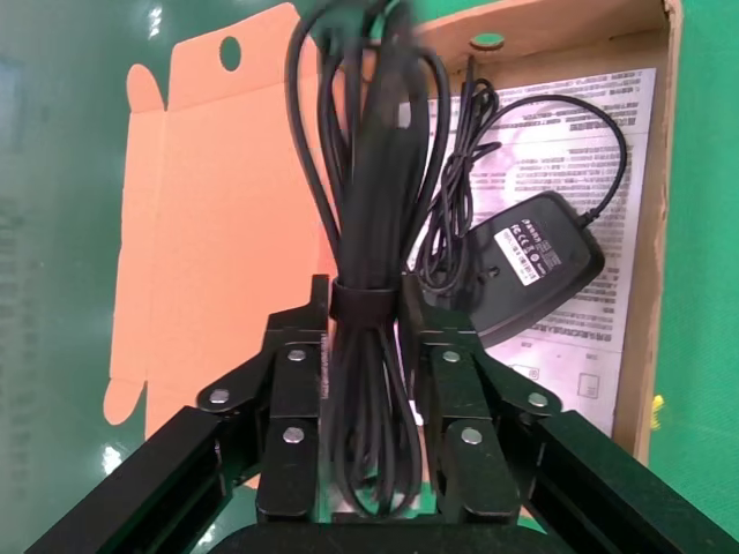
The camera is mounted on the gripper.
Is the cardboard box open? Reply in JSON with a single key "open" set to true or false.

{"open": true}

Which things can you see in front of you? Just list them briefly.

Bundled black cable, power adapter, printed sheet, open cardboard box, gripper

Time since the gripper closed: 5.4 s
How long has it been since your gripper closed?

It has been 5.4 seconds since my gripper closed.

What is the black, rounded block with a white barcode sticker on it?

A power adapter

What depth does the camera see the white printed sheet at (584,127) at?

Roughly 253 millimeters

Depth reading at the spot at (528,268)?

Roughly 256 millimeters

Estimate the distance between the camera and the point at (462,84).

Roughly 288 millimeters

